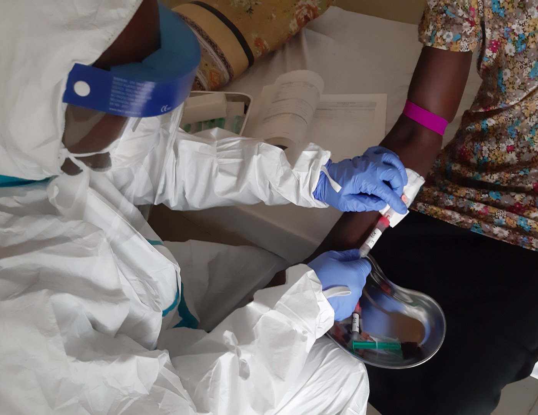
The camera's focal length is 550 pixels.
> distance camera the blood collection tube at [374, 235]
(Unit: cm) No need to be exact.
~79 centimetres
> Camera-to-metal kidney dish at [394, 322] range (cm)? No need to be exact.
~78 centimetres
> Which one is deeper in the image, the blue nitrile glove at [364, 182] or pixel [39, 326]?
The blue nitrile glove at [364, 182]
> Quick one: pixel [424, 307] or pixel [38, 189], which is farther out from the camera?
Pixel [424, 307]
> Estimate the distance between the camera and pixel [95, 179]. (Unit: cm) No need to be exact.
~66 centimetres
